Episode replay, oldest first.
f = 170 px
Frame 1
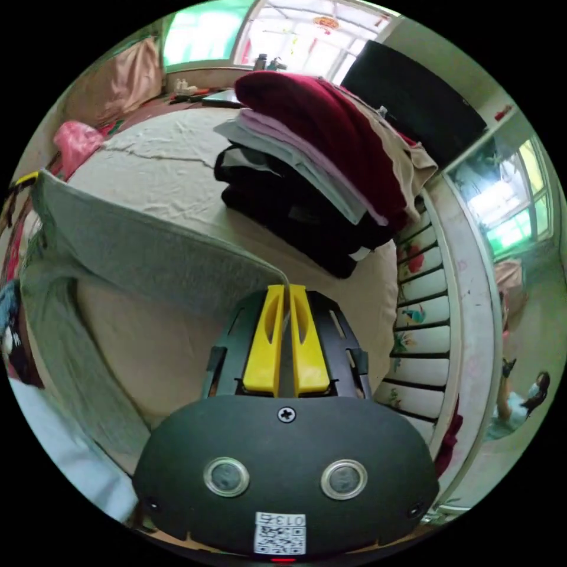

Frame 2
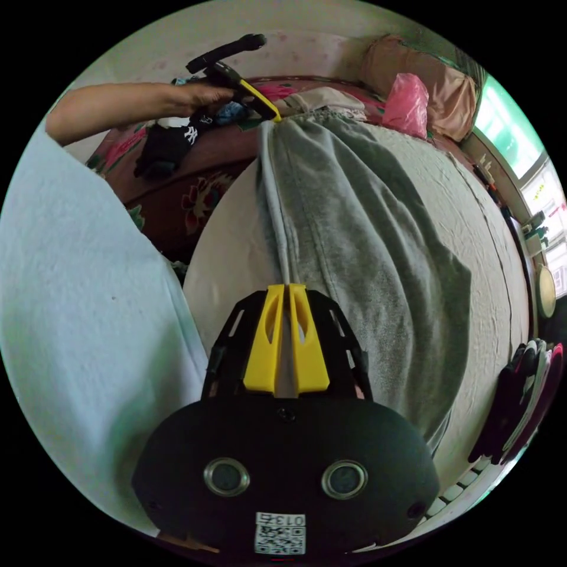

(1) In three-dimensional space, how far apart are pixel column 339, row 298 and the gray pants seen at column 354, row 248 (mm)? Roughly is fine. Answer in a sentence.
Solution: From pixel column 339, row 298 to the gray pants seen at column 354, row 248 it is 74 mm.
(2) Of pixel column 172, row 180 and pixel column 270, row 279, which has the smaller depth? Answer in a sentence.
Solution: From the camera's viewpoint, the closer of pixel column 172, row 180 and pixel column 270, row 279 is pixel column 270, row 279.
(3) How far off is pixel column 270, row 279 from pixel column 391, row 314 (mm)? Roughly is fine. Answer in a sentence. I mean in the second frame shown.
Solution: The direct distance between pixel column 391, row 314 and pixel column 270, row 279 works out to 180 mm.
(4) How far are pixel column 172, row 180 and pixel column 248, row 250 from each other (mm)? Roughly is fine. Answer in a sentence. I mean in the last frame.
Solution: The real-world distance between pixel column 172, row 180 and pixel column 248, row 250 is approximately 441 mm.
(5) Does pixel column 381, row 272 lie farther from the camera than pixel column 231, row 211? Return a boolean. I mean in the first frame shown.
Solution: true
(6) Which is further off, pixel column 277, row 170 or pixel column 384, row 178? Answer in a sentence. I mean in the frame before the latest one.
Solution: Of pixel column 277, row 170 and pixel column 384, row 178, the one farther from the camera is pixel column 277, row 170.
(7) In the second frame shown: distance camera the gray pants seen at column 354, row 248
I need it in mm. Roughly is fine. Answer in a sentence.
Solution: Relative to the camera, the gray pants seen at column 354, row 248 sit at a depth of 216 mm.
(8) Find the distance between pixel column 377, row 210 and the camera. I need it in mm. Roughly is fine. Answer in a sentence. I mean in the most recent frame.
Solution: Pixel column 377, row 210 lies at roughly 227 mm from the camera.
